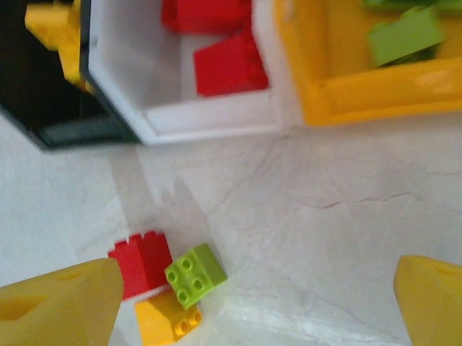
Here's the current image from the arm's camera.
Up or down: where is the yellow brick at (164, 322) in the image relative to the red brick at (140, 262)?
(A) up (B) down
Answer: B
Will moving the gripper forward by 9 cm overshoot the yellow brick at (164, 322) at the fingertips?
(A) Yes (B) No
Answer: A
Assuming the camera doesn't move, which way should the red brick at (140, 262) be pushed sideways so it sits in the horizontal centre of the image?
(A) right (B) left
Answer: A
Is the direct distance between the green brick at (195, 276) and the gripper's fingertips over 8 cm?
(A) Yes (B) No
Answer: A
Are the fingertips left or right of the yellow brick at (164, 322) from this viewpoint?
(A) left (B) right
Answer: B
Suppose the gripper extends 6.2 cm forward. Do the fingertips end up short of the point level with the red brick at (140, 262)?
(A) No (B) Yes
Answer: B
